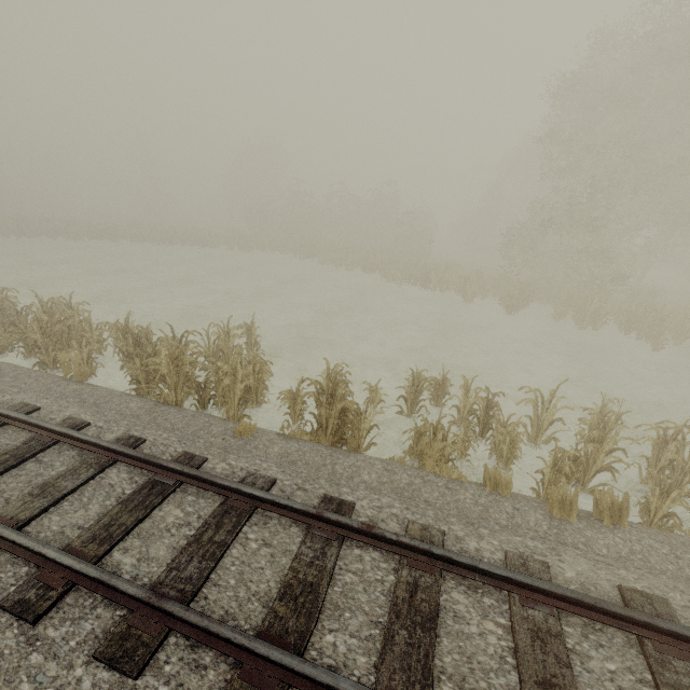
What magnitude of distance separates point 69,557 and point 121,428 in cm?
277

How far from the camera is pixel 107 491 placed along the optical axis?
480cm

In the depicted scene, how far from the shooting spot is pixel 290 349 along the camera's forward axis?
1288 cm

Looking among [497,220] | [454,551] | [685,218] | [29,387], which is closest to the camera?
[454,551]

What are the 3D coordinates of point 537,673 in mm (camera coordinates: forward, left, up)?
(3150, -1757, -2998)

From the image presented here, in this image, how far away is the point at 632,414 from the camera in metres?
9.87

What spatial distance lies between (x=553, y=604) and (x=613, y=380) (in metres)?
10.9

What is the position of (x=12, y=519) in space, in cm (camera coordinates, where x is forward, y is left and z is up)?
(423, 408, -214)

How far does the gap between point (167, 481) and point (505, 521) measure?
4887 millimetres

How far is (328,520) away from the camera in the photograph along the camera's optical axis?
437 cm

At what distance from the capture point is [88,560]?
3.82 m

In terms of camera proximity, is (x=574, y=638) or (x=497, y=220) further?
(x=497, y=220)

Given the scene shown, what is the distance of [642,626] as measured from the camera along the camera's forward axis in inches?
139

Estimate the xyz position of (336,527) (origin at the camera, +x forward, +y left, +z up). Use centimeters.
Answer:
(440, 10, -233)

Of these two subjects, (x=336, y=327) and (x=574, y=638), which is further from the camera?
(x=336, y=327)

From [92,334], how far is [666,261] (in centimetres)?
3414

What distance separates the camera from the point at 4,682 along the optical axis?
292 centimetres

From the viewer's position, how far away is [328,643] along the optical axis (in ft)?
10.8

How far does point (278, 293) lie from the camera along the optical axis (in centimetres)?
2114

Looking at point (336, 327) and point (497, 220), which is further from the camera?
point (497, 220)

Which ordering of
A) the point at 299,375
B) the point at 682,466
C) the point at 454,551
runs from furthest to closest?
the point at 299,375
the point at 682,466
the point at 454,551

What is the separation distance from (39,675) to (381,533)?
3346 mm
